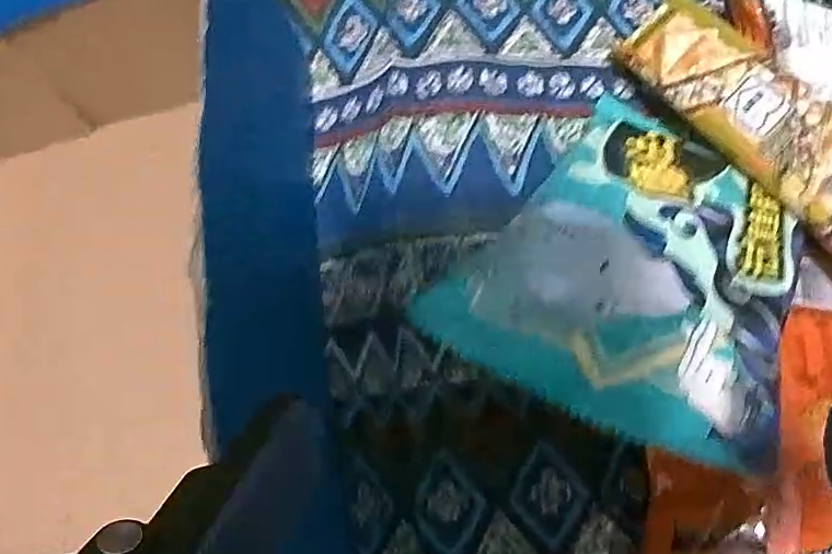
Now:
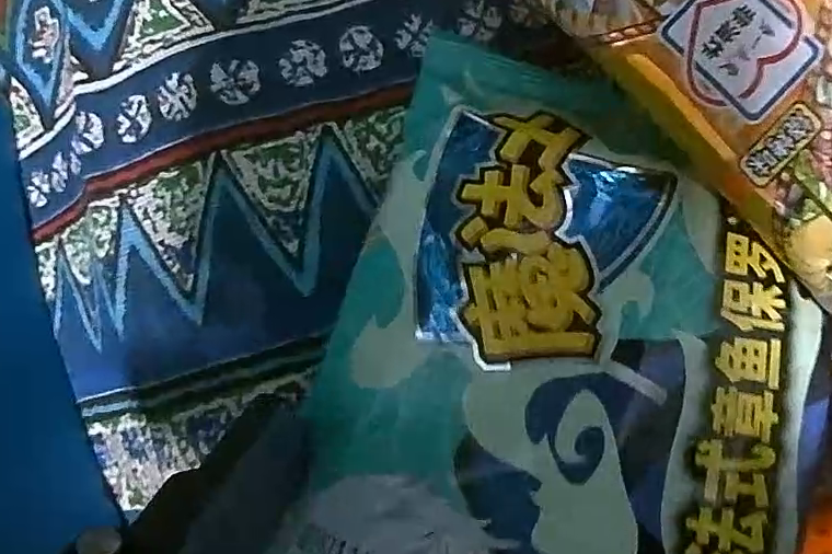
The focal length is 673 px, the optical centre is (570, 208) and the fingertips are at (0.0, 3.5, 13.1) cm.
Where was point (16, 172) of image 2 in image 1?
[309, 107]
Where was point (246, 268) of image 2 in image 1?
[482, 174]
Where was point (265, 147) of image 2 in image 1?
[505, 117]
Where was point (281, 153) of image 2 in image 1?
[513, 123]
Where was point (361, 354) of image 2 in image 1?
[573, 172]
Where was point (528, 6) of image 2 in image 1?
[657, 93]
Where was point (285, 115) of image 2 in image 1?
[517, 105]
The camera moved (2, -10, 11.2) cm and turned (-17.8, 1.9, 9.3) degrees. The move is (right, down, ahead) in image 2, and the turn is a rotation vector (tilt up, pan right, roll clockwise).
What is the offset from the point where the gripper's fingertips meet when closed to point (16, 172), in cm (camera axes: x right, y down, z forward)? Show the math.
In image 1: (309, 107)
Lens distortion: large, but it has little effect on this depth
With the camera's turn undone = (309, 107) rotated by (17.8, -1.9, -9.3) degrees = (225, -75)
Disparity in y = -75 − 172 = -247 px
Pixels from centre = -75 − 208 = -283 px
Depth = (focal length × move down − pixels from centre × move ahead) / disparity = (673 × (-10) − (-283) × 11.2) / (-247) = (-6730 − (-3169.6)) / (-247) = -3560.4 / (-247) = 14.4 cm
Right of the camera ≈ -15.8 cm
Down from the camera ≈ -1.0 cm
Offset = (right, down, depth) − fingertips = (-15.8, -1.0, 14.4) − (0.0, 3.5, 13.1) = (-15.8, -4.5, 1.3) cm
Would closing now pinch that exact spot? no
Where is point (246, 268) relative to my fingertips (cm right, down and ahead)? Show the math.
In image 1: (482, 174)
Lens distortion: large, but it has little effect on this depth
With the camera's turn undone = (482, 174) rotated by (17.8, -1.9, -9.3) degrees = (430, -28)
Disparity in y = -28 − 268 = -296 px
Pixels from centre = -28 − 208 = -236 px
Depth = (focal length × move down − pixels from centre × move ahead) / disparity = (673 × (-10) − (-236) × 11.2) / (-296) = (-6730 − (-2643.2)) / (-296) = -4086.8 / (-296) = 13.8 cm
Right of the camera ≈ -7.2 cm
Down from the camera ≈ 1.3 cm
Offset = (right, down, depth) − fingertips = (-7.2, 1.3, 13.8) − (0.0, 3.5, 13.1) = (-7.2, -2.2, 0.7) cm
Would closing now pinch that exact spot? no
